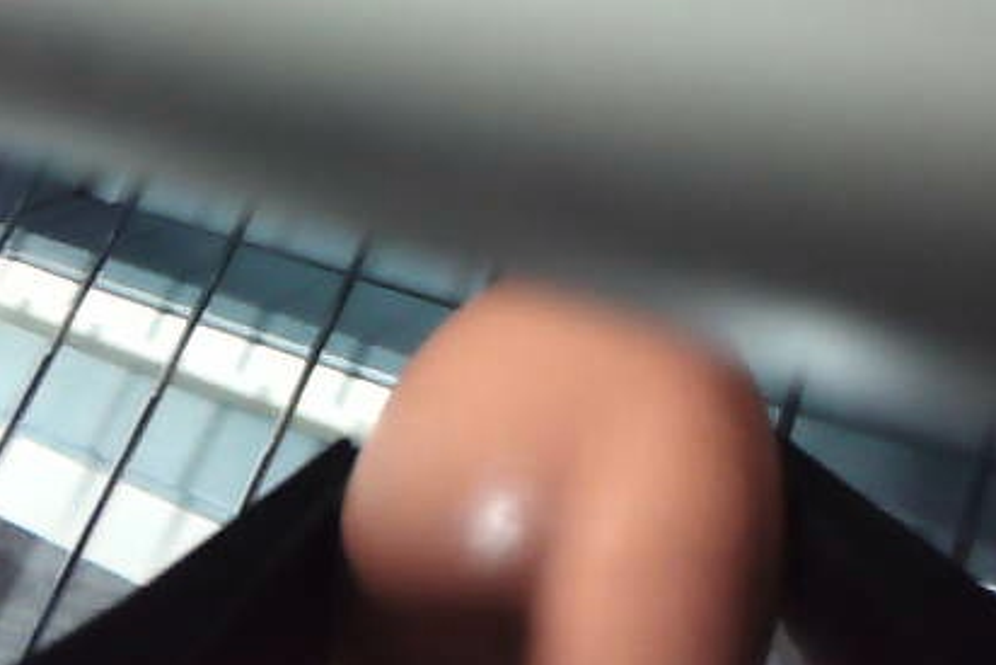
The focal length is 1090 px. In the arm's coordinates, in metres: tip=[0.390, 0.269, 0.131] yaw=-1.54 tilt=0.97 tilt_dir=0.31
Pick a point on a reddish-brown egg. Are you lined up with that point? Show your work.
Reddish-brown egg: at (562, 511)
Going straight down, the gripper lands at: (564, 468)
Offset right in the picture ≈ 0.012 m
Offset up in the picture ≈ -0.014 m
Picture right, in the arm's axes = (cos(yaw), sin(yaw)) = (cos(-1.54), sin(-1.54)) = (0.031, -1.000)
Picture up, in the arm's axes = (-sin(yaw), cos(yaw)) = (1.000, 0.031)
Move = offset right × picture right + offset up × picture up = 0.012 × (0.031, -1.000) + (-0.014) × (1.000, 0.031) = (-0.014, -0.012) m
Target = tip + move = (0.390, 0.269) + (-0.014, -0.012) = (0.376, 0.257) m
Distance to move = √((-0.014)² + (-0.012)²) = 0.018 m
Lined up (within 0.02 m)? 0.018 < 0.02, so yes
